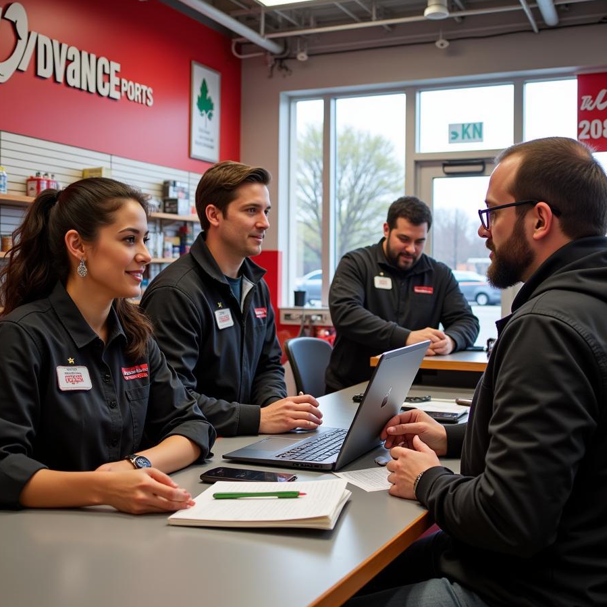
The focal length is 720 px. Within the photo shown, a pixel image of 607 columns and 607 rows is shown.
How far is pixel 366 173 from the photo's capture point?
739cm

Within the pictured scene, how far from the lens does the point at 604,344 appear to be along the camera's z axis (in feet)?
4.11

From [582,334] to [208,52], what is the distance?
635 centimetres

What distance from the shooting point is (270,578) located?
3.78ft

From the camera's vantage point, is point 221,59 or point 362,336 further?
point 221,59

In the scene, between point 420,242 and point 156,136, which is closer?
point 420,242

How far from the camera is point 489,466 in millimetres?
1283

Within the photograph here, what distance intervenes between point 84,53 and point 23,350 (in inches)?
166

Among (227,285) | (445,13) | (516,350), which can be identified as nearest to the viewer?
(516,350)

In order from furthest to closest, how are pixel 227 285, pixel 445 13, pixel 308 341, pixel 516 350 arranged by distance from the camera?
pixel 445 13 > pixel 308 341 > pixel 227 285 > pixel 516 350

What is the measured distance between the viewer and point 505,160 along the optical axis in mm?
1636

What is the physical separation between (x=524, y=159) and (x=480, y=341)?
5.72 m

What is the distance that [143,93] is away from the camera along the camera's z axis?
5.95m

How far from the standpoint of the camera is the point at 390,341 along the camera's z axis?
3827mm

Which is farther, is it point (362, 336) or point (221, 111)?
point (221, 111)

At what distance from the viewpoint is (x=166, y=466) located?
1.73m

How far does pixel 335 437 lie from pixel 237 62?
20.2 ft

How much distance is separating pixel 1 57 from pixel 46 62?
0.39 meters

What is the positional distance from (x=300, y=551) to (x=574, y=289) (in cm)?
70

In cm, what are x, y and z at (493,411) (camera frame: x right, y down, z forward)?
(36, 20, 135)

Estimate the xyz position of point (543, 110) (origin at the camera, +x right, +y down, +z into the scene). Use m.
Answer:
(2.23, -1.80, 6.73)

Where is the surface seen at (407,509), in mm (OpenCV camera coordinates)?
(222, 439, 1532)

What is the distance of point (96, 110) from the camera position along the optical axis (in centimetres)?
539
